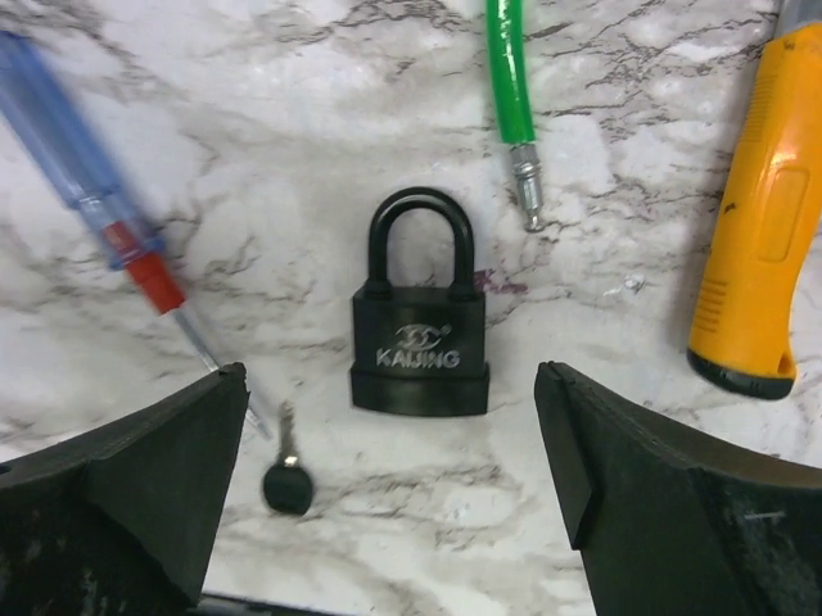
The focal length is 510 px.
Input: I need the width of the padlock. In m, please.
Output: 0.051 m.
Input: What's the distance from my viewpoint to the padlock? In m, please.
Output: 0.195 m.
Input: Quick question, how long is the padlock? In m, please.
Output: 0.088 m.
